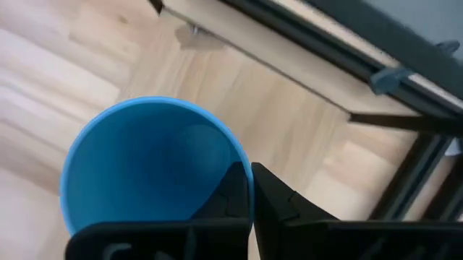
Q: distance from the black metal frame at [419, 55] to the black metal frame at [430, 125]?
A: 74 millimeters
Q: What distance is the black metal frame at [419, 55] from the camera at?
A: 79 millimeters
